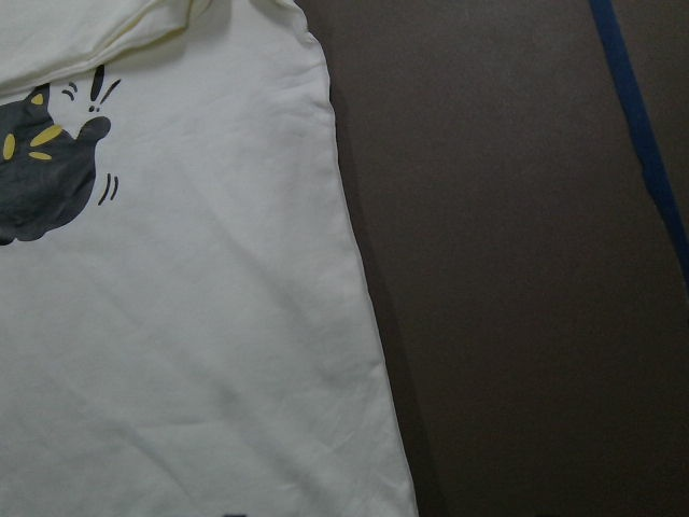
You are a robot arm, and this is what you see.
Prompt: The spot at pixel (x=501, y=153) or the spot at pixel (x=669, y=499): which one is farther away from the camera?
A) the spot at pixel (x=501, y=153)
B) the spot at pixel (x=669, y=499)
Response: A) the spot at pixel (x=501, y=153)

Prompt: Give the depth of the spot at pixel (x=30, y=325) relative to the camera.
A) 0.69 meters
B) 1.02 meters
C) 0.47 meters
D) 0.32 meters
Response: D) 0.32 meters

Prompt: What's the z-distance of the spot at pixel (x=643, y=393) from the camera?
A) 0.40 meters
B) 0.22 meters
C) 0.73 meters
D) 0.12 meters
Response: B) 0.22 meters

Prompt: I'd like to know the distance between the spot at pixel (x=643, y=393) and the spot at pixel (x=154, y=448).
A) 0.13 meters
B) 0.25 meters
Response: B) 0.25 meters

Prompt: farther from camera: the spot at pixel (x=479, y=460) or the spot at pixel (x=154, y=448)?
A) the spot at pixel (x=479, y=460)
B) the spot at pixel (x=154, y=448)
Response: B) the spot at pixel (x=154, y=448)

